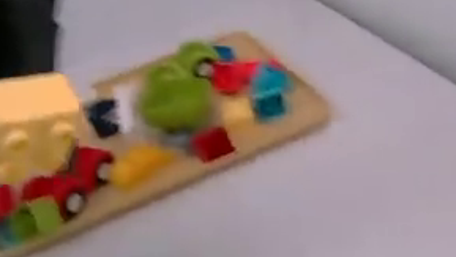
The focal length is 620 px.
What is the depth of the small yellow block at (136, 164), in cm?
62.0
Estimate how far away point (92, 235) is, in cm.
57.7
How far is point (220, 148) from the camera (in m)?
0.625
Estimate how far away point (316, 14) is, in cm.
87.7
